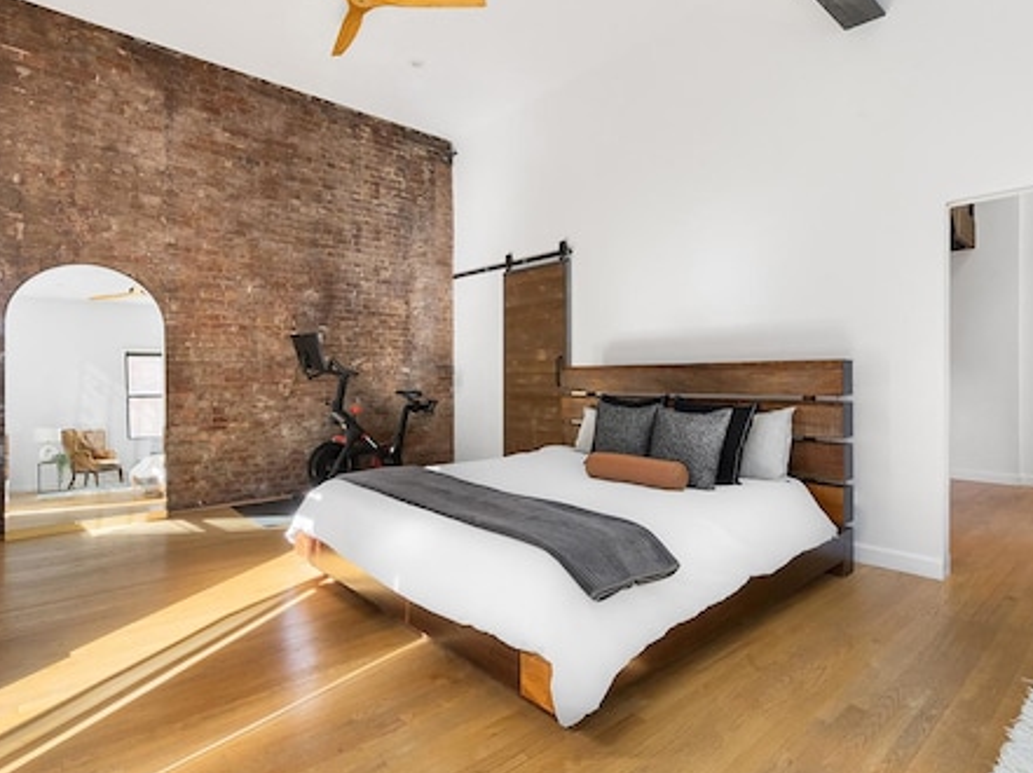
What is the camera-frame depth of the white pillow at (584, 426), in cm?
436.3
